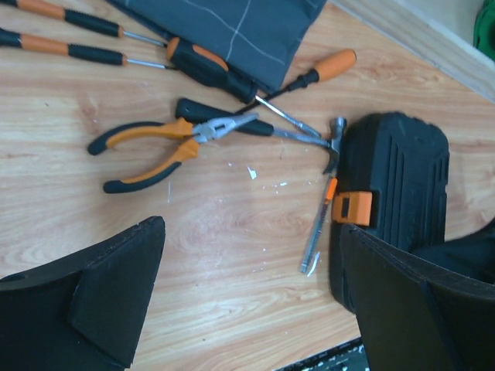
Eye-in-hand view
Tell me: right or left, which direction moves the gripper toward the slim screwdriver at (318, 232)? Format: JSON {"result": "right"}
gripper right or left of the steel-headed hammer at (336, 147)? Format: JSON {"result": "left"}
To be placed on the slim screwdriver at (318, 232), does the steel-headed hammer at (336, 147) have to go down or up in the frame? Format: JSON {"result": "down"}
